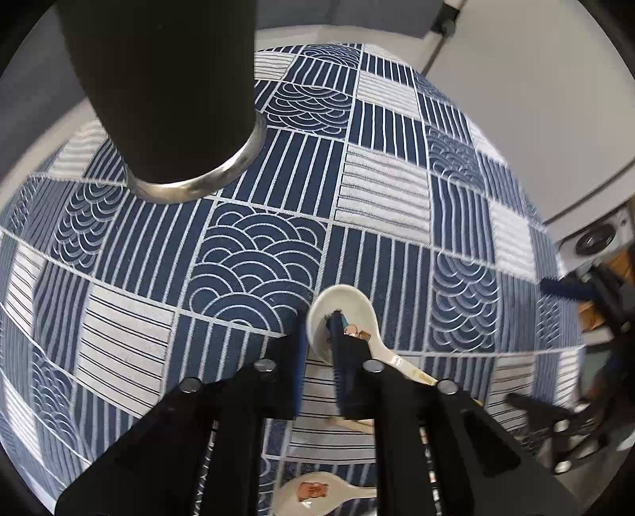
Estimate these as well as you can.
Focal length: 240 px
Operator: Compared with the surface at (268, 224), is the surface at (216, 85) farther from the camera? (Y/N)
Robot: N
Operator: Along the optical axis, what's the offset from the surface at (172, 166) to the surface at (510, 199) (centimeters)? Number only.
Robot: 9.4
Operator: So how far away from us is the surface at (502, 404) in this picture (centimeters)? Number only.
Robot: 13.7
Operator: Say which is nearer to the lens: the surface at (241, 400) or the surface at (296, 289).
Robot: surface at (241, 400)
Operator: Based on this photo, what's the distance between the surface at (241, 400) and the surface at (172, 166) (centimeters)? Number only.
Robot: 12.6
